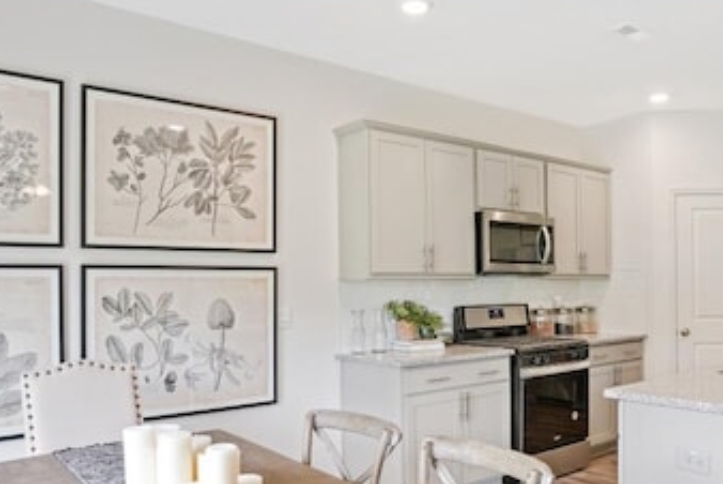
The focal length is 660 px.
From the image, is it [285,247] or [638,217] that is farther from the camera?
[638,217]

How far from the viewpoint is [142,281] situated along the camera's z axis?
131 inches

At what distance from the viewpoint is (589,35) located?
3624 mm

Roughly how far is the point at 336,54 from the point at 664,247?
2.98 m

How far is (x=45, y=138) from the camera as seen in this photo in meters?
3.16

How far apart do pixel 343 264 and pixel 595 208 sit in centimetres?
240

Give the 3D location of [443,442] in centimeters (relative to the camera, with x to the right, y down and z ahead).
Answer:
(23, 56, 180)

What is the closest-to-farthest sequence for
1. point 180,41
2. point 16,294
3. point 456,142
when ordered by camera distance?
point 16,294
point 180,41
point 456,142

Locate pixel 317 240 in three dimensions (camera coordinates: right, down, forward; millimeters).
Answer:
(-249, 3, 3993)

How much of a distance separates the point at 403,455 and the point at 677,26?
2731mm

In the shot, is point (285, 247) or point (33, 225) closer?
point (33, 225)

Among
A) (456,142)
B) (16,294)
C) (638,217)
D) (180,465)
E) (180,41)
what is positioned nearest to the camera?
(180,465)

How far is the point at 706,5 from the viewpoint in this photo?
10.5 ft

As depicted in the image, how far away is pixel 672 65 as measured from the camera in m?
4.06

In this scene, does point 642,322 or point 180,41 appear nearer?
point 180,41

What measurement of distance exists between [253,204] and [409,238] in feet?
3.20

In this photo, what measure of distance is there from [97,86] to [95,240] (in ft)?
2.39

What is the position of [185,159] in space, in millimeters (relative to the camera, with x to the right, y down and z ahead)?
(-887, -408, 3519)

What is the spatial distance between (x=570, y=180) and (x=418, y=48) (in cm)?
190

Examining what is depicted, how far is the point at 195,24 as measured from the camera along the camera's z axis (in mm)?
3593

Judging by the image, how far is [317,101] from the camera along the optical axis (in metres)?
4.08

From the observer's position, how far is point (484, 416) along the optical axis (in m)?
3.93

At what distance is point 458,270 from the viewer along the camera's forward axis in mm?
4366
